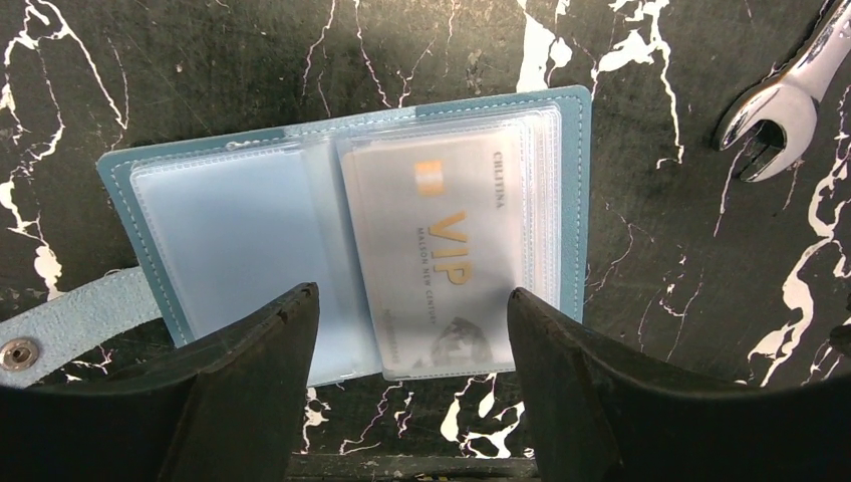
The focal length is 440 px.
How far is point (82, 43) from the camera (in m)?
0.127
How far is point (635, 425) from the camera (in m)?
0.063
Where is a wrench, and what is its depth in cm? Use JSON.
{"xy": [781, 102], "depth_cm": 15.1}
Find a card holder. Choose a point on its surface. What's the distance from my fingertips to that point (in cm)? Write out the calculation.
Where the fingertips would meet: at (410, 296), depth ≈ 14.9 cm
Card holder: at (264, 210), depth ≈ 14.1 cm
Ahead = object depth - fingertip depth = 14.1 - 14.9 = -0.8 cm
Right of the fingertips ≈ -4.7 cm
Down from the fingertips ≈ -2.9 cm
Distance = √(ahead² + right² + down²) = √((-0.8)² + (-4.7)² + (-2.9)²) = 5.6 cm
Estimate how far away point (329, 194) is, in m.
0.141
